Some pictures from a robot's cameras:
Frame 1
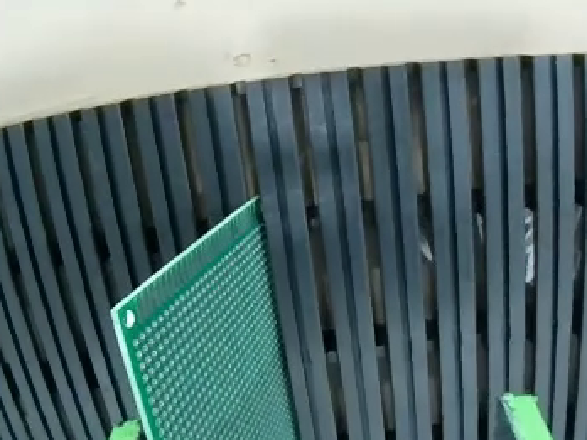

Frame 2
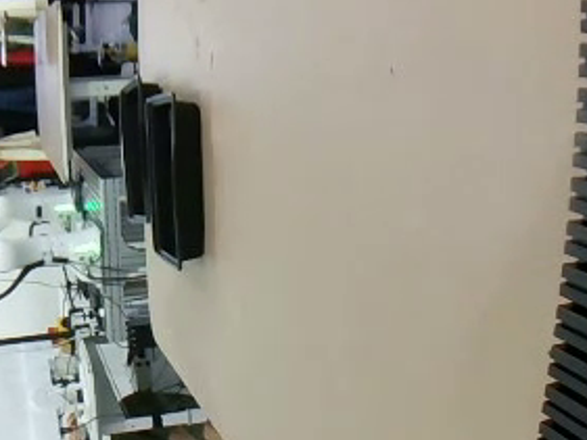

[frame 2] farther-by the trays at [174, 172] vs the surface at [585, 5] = 532 mm
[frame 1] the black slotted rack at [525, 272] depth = 177 mm
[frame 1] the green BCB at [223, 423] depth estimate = 145 mm
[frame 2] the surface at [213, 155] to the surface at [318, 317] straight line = 266 mm
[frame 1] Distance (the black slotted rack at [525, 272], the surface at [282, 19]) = 107 mm
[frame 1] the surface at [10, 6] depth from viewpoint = 180 mm
